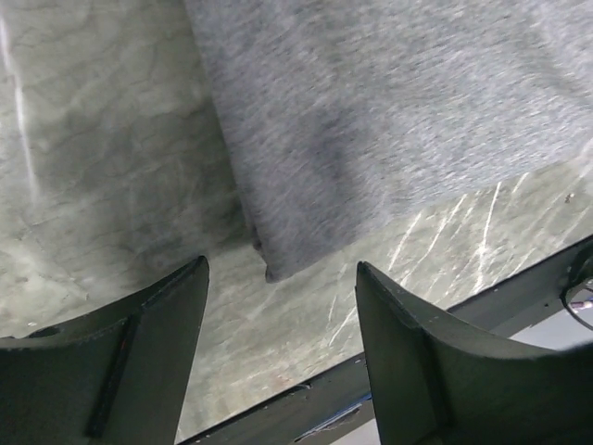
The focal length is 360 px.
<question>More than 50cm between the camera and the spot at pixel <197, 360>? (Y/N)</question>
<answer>N.</answer>
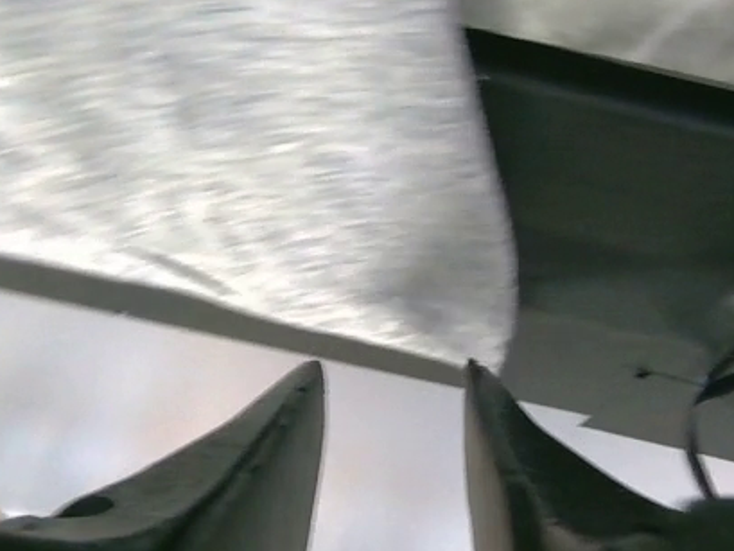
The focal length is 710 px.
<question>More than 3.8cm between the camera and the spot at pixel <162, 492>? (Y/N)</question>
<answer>Y.</answer>
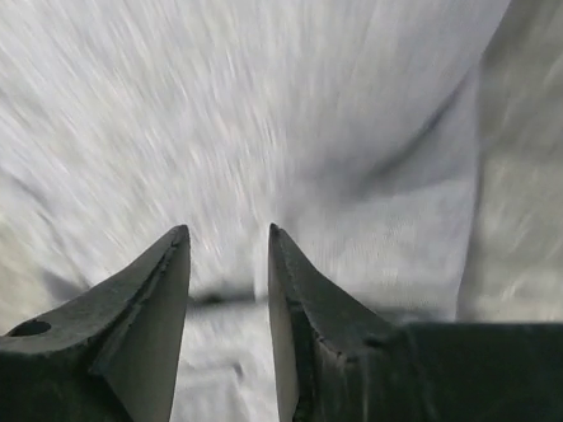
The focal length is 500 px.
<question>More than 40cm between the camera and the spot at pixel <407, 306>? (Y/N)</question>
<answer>N.</answer>
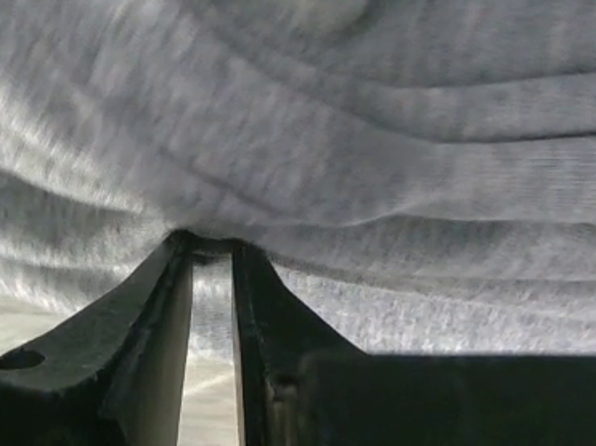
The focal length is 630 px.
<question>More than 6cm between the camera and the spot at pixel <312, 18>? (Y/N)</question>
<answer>Y.</answer>
